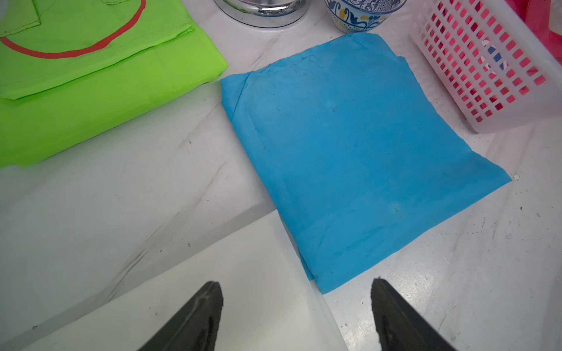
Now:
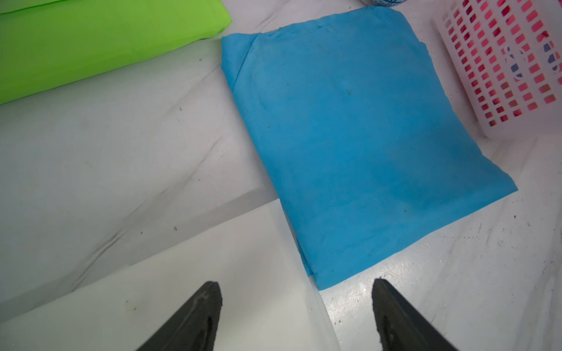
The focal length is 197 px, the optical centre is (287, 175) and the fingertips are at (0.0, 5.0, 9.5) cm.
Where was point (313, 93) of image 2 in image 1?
[302, 114]
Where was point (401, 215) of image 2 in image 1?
[393, 215]
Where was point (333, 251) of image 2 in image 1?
[331, 254]
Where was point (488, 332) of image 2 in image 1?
[508, 331]
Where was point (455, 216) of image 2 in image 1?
[449, 212]
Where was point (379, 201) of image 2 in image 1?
[371, 203]
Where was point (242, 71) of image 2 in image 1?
[239, 104]
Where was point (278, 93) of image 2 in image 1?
[271, 118]
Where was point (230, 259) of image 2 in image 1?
[235, 267]
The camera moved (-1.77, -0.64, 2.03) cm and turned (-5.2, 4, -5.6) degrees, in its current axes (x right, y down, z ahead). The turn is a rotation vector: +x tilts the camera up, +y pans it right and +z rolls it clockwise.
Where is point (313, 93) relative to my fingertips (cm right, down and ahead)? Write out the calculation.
Match in image 1: (302, 114)
Lens distortion: small
Corrected for the turn = (302, 114) rotated by (5.2, -4, 5.6) degrees = (295, 95)
Parallax in x = 295 − 313 = -18 px
Pixels from centre = 295 − 287 = 8 px
Depth = (focal length × move right − pixels from centre × move ahead) ÷ parallax = (197 × (-1.77) − 8 × 2.03) ÷ (-18) = (-348.69 − 16.24) ÷ (-18) = -364.93 ÷ (-18) = 20.3 cm
Right of the camera ≈ 2.7 cm
Down from the camera ≈ -7.9 cm
Offset = (right, down, depth) − fingertips = (2.7, -7.9, 20.3) − (0.0, 5.0, 9.5) = (2.7, -12.9, 10.8) cm
Between the fingers? no
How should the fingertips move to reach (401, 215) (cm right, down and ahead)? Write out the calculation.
Match in image 1: (393, 215)
Lens distortion: small
Corrected for the turn = (393, 215) rotated by (5.2, -4, 5.6) degrees = (371, 205)
Parallax in x = 371 − 401 = -30 px
Pixels from centre = 371 − 287 = 84 px
Depth = (focal length × move right − pixels from centre × move ahead) ÷ parallax = (197 × (-1.77) − 84 × 2.03) ÷ (-30) = (-348.69 − 170.52) ÷ (-30) = -519.21 ÷ (-30) = 17.3 cm
Right of the camera ≈ 10.0 cm
Down from the camera ≈ 3.3 cm
Offset = (right, down, depth) − fingertips = (10.0, 3.3, 17.3) − (0.0, 5.0, 9.5) = (10.0, -1.7, 7.8) cm
Between the fingers? no
